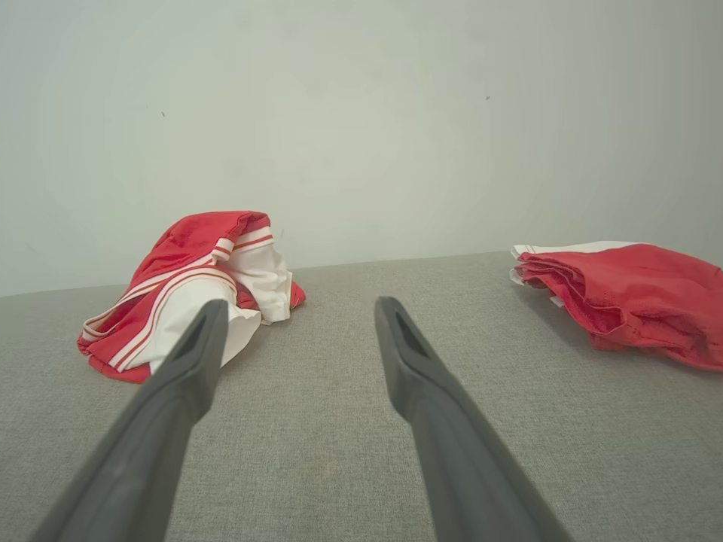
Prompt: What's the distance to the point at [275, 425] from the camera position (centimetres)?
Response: 23.7 cm

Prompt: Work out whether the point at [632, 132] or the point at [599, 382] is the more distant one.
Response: the point at [632, 132]

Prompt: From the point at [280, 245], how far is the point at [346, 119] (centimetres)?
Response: 25.5 cm

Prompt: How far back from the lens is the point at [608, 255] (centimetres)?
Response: 37.9 cm

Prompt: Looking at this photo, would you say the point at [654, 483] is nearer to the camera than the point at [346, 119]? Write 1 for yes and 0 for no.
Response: 1

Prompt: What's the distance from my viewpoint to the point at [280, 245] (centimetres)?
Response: 71.2 cm

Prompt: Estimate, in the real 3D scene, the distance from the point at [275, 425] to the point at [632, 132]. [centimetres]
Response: 72.1 cm

